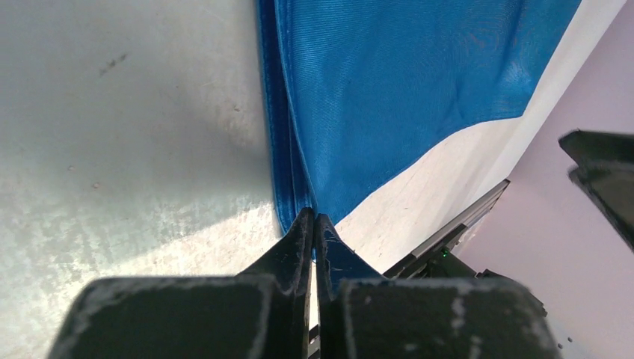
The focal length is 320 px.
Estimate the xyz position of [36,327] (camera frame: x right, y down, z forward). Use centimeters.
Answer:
(-8.9, 4.6, 10.0)

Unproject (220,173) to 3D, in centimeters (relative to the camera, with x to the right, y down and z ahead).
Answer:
(-3.6, -0.3, 11.7)

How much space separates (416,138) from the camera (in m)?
0.218

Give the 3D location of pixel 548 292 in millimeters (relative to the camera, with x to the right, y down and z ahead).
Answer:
(501, 244, 694)

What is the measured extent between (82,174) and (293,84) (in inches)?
2.79

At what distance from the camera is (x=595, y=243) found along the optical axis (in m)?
0.608

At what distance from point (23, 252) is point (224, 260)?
75 mm

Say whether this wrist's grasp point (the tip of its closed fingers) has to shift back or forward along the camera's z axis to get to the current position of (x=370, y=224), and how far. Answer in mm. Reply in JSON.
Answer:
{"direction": "forward", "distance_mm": 108}

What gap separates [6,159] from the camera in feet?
0.234

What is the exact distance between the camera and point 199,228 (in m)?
0.126

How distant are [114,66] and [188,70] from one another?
0.018 metres

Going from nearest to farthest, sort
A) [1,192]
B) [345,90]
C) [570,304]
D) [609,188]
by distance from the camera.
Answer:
[1,192]
[345,90]
[609,188]
[570,304]

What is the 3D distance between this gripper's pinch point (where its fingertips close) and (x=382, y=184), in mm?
83

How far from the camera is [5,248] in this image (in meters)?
0.081

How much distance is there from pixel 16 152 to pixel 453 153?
1.002ft

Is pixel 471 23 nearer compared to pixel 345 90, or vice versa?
pixel 345 90

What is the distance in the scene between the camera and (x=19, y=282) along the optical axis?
8.9cm

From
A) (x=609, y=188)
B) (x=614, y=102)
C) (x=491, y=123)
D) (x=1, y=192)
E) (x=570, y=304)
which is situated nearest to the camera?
(x=1, y=192)

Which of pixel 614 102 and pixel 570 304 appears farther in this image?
pixel 570 304

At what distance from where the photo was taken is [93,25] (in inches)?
2.70

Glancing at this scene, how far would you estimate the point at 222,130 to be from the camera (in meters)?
0.107

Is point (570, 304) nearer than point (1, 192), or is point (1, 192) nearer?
point (1, 192)

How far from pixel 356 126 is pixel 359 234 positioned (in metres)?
0.116

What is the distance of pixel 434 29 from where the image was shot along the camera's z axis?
16.3cm

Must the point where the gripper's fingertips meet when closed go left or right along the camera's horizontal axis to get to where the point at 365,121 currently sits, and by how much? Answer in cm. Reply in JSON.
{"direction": "right", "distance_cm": 2.6}

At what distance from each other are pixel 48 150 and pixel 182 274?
0.075m

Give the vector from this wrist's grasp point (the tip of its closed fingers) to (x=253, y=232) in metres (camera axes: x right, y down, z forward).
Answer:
(-0.029, 0.007, 0.003)
